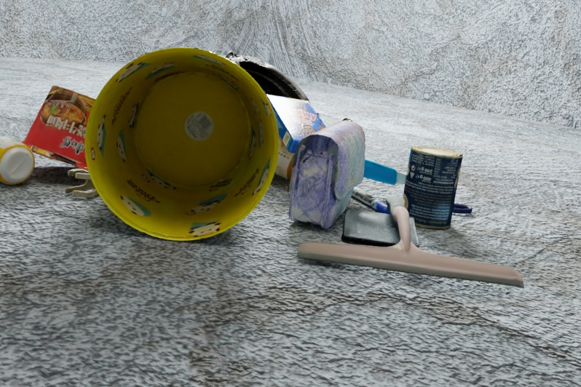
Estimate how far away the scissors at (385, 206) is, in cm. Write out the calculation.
Opposite edges: (358, 201), (471, 212)
Physical size across the view: about 18.8 cm
Apparent size = sqrt((471 - 358)^2 + (212 - 201)^2) = 114 px
Focal length: about 670 px
Depth = focal length * physical size / apparent size = 670 * 18.8 / 114 = 110.5 cm
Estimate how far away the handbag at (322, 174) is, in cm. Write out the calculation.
Opposite edges: (345, 119), (323, 228)
Physical size across the view: about 16.2 cm
Apparent size = sqrt((345 - 323)^2 + (228 - 119)^2) = 111 px
Depth = focal length * physical size / apparent size = 670 * 16.2 / 111 = 97.8 cm
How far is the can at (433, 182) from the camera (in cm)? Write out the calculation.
Opposite edges: (437, 147), (424, 227)
Physical size across the view: about 12.0 cm
Apparent size = sqrt((437 - 424)^2 + (227 - 147)^2) = 81 px
Depth = focal length * physical size / apparent size = 670 * 12.0 / 81 = 99.3 cm
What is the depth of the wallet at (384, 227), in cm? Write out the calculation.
Opposite edges: (343, 226), (416, 235)
Physical size across the view: about 10.1 cm
Apparent size = sqrt((416 - 343)^2 + (235 - 226)^2) = 74 px
Depth = focal length * physical size / apparent size = 670 * 10.1 / 74 = 91.4 cm
